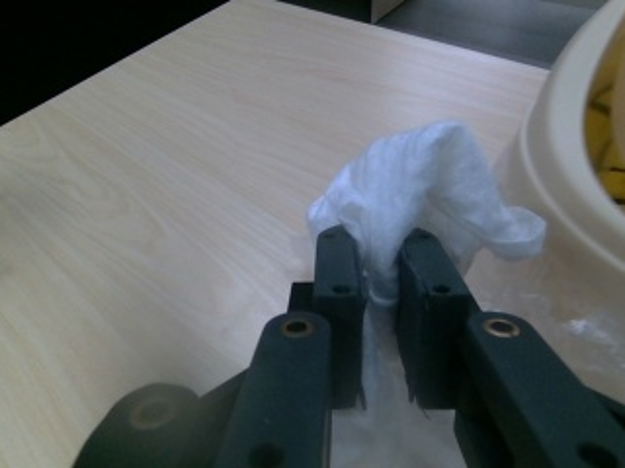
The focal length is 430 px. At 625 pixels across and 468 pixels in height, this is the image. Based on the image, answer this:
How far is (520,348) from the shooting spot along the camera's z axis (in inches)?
2.47

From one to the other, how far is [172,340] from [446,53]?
37.2cm

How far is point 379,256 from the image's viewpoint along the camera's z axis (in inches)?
3.78

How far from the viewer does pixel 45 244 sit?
0.343m

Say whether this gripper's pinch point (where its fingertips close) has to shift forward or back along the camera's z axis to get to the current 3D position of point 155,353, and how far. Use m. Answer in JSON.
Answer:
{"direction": "forward", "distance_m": 0.153}

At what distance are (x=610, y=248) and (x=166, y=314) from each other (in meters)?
0.250

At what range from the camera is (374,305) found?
0.096 metres

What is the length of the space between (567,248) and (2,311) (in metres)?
0.350

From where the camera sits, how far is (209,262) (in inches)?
11.95

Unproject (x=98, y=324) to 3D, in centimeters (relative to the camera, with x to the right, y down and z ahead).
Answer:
(-14.0, 6.0, 28.6)

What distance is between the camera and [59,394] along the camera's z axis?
0.258 meters

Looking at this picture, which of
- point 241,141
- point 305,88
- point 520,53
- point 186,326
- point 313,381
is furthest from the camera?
point 520,53

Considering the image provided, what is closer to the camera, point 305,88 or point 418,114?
point 418,114

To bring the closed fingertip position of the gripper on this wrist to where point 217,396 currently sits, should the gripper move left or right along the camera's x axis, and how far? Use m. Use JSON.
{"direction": "left", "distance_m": 0.029}

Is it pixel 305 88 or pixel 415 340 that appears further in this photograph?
pixel 305 88

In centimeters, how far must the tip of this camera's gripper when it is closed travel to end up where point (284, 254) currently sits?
18.9

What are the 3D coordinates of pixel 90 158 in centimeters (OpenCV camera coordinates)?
(-20.6, -7.0, 40.5)

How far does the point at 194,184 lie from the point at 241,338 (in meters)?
0.153

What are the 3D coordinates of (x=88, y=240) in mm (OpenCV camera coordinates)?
(-172, 5, 337)

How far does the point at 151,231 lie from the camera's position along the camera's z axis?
1.090 feet

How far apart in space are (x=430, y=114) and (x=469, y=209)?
0.294 metres

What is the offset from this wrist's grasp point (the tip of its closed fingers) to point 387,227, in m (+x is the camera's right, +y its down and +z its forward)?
(0.002, -0.008, -0.015)

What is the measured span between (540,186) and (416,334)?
0.192 ft

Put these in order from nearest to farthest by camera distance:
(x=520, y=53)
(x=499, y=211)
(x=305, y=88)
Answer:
(x=499, y=211) → (x=305, y=88) → (x=520, y=53)

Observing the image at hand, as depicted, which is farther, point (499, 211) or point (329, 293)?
point (499, 211)

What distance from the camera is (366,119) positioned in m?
0.378

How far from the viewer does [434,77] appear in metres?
0.404
